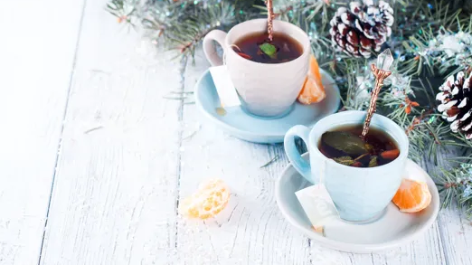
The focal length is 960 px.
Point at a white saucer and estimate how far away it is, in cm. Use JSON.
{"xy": [358, 232], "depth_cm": 86.1}
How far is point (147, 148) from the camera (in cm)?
98.5
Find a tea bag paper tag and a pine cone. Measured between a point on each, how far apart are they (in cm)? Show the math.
Tea bag paper tag: at (317, 205), depth ≈ 85.4 cm
Pine cone: at (362, 27), depth ≈ 99.2 cm
Difference across the image ≈ 17.9 cm
Depth difference = 99.2 - 85.4 = 13.8 cm
Distance = √(difference across the image² + depth difference²) = √(17.9² + 13.8²) = 22.6 cm
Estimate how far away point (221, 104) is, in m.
1.007
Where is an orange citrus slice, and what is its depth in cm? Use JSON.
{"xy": [206, 200], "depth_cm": 89.8}
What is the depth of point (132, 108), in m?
1.037
